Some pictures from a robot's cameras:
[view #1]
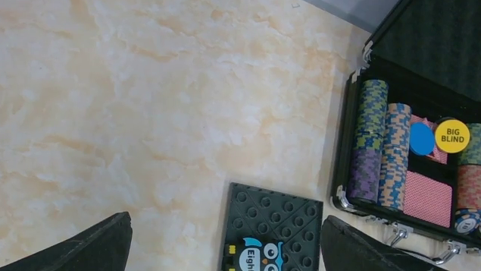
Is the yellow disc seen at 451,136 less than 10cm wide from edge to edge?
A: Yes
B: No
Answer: A
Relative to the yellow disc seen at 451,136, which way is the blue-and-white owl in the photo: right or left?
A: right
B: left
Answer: B
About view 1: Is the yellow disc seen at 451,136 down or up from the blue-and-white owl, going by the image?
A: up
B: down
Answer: A
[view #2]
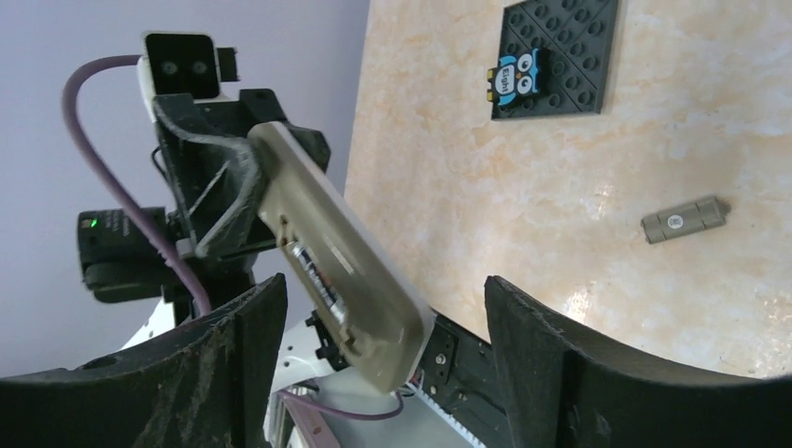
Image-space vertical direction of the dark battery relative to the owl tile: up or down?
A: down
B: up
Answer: A
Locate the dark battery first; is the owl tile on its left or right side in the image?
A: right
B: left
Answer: A
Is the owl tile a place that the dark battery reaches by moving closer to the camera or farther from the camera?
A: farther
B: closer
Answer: A
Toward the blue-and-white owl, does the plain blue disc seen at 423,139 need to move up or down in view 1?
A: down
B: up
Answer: A
